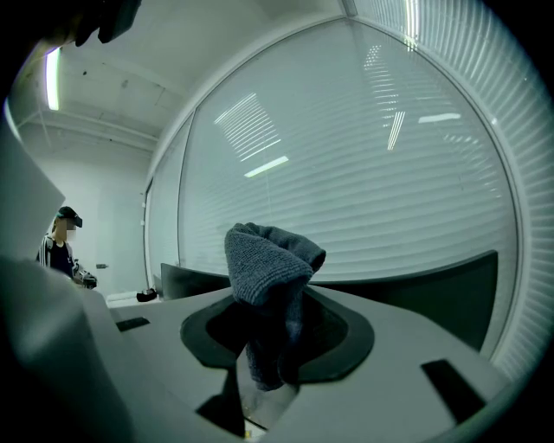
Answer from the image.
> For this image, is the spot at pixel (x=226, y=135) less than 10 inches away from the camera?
no
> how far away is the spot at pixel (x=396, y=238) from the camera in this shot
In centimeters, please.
20.0 centimeters
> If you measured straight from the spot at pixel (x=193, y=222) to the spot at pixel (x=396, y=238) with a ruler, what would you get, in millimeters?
744 millimeters
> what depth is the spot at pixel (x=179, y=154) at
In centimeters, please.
79.9 centimeters
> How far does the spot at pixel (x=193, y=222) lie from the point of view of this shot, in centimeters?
57.0 centimeters
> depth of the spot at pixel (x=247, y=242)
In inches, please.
3.4 inches
